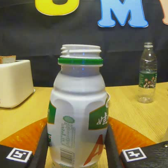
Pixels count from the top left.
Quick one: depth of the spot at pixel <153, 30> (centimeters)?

75.8

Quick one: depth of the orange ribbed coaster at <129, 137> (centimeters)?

10.1

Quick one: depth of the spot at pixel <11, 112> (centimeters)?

33.2

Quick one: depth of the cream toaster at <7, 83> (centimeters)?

34.2

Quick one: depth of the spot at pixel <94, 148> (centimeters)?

11.0

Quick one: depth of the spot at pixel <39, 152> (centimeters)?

8.1

